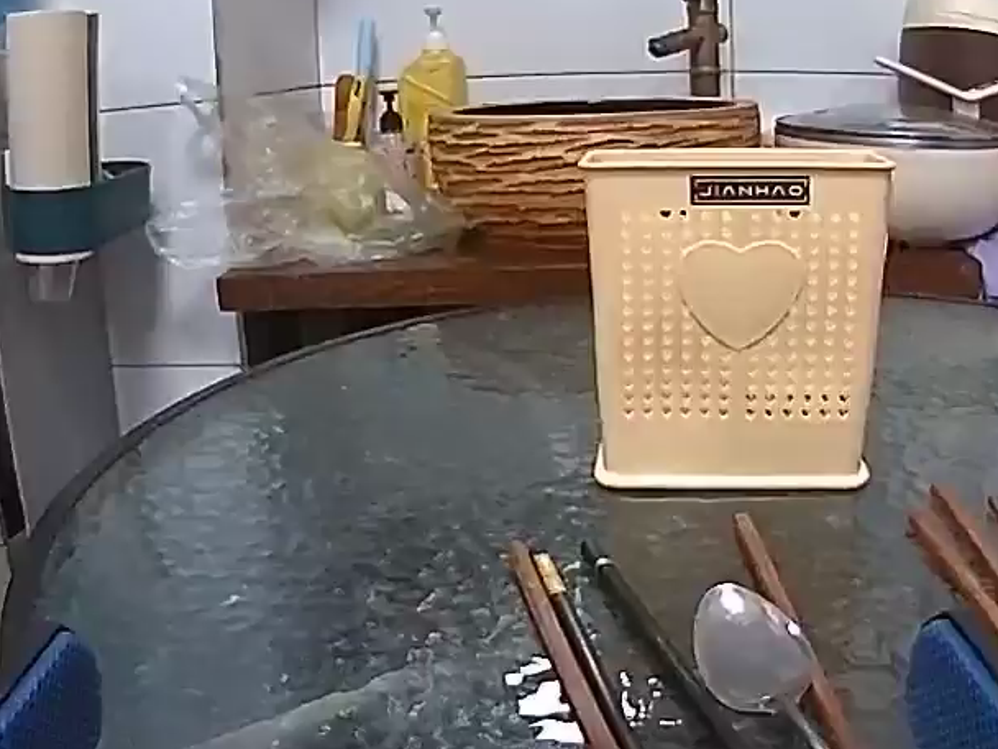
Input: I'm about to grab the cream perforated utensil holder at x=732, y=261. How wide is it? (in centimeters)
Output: About 13.2 cm.
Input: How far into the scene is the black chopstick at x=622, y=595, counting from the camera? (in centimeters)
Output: About 38.2 cm.
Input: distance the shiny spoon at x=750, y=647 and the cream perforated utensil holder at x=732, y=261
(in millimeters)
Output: About 187 mm.
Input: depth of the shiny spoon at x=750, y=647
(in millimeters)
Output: About 315 mm.
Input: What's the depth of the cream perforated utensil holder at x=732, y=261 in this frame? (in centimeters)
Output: About 44.3 cm.
